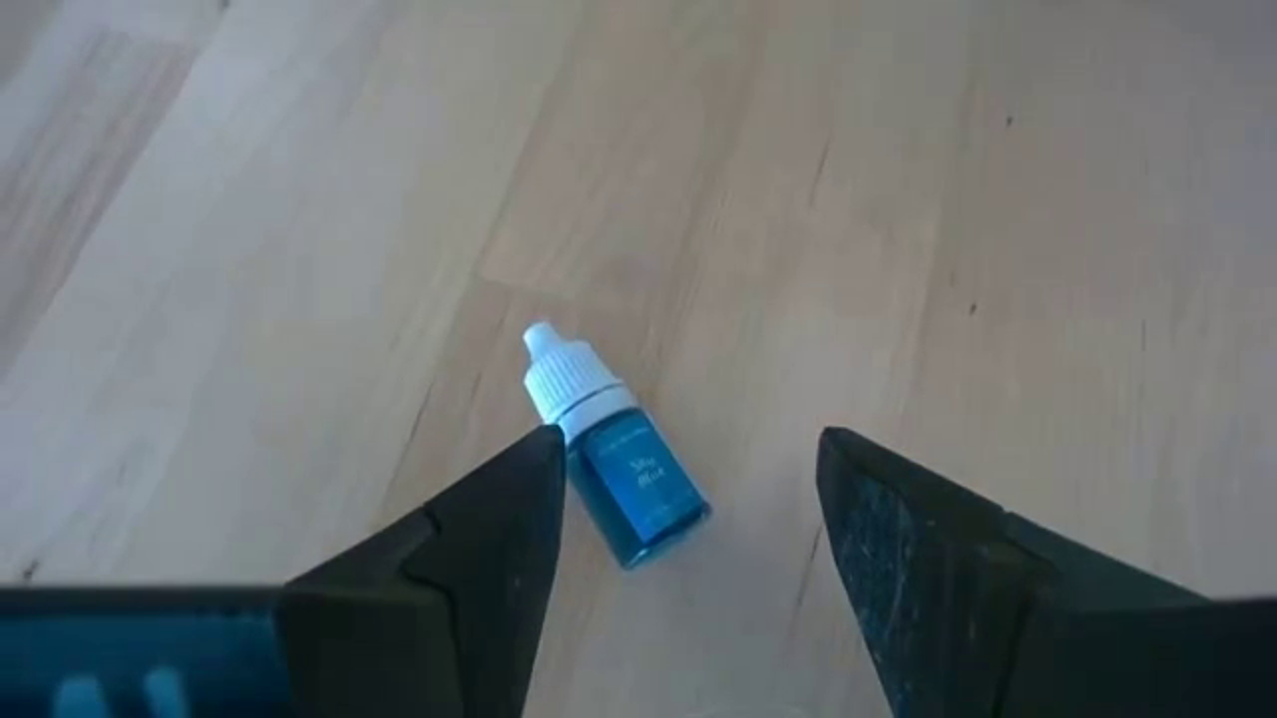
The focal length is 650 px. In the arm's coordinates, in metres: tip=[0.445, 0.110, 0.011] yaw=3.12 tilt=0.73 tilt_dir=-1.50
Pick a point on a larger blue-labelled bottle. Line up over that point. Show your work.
Larger blue-labelled bottle: at (631, 481)
Spot straight below the gripper: (700, 474)
Gap right in the image ≈ -0.011 m
Gap up in the image ≈ -0.001 m
Image right, in the arm's axes = (cos(yaw), sin(yaw)) = (cos(3.12), sin(3.12)) = (-1.000, 0.022)
Image up, in the arm's axes = (-sin(yaw), cos(yaw)) = (-0.022, -1.000)
Move = gap right × image right + gap up × image up = -0.011 × (-1.000, 0.022) + (-0.001) × (-0.022, -1.000) = (0.011, 0.001) m
New position = tip + move = (0.445, 0.110) + (0.011, 0.001) = (0.456, 0.111) m
Length of the move = √(0.011² + 0.001²) = 0.011 m
Lined up before moving (within 0.02 m)? 0.011 < 0.02, so yes
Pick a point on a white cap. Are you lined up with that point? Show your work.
White cap: at (579, 391)
Spot straight below the gripper: (700, 474)
Gap right in the image ≈ -0.021 m
Gap up in the image ≈ 0.015 m
Image right, in the arm's axes = (cos(yaw), sin(yaw)) = (cos(3.12), sin(3.12)) = (-1.000, 0.022)
Image up, in the arm's axes = (-sin(yaw), cos(yaw)) = (-0.022, -1.000)
Move = gap right × image right + gap up × image up = -0.021 × (-1.000, 0.022) + 0.015 × (-0.022, -1.000) = (0.021, -0.015) m
New position = tip + move = (0.445, 0.110) + (0.021, -0.015) = (0.466, 0.095) m
Length of the move = √(0.021² + (-0.015)²) = 0.026 m
Lined up (within 0.02 m)? 0.026 ≥ 0.02, so no
